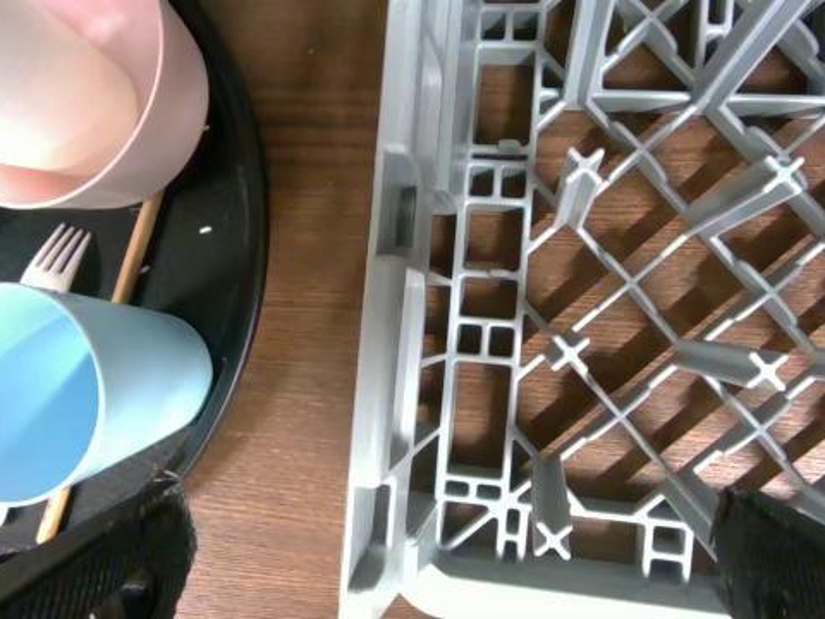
To line the hand up with the pink bowl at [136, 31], how far left or right, and how far up or down? Report lengths in centimeters.

Before approaching the pink bowl, the arm must first move 15.3 centimeters to the left and 8.2 centimeters up.

am i left of the wooden chopstick

No.

From the camera, how far is the pink bowl? Report lengths in centimeters.

The distance from the camera to the pink bowl is 26.3 centimeters.

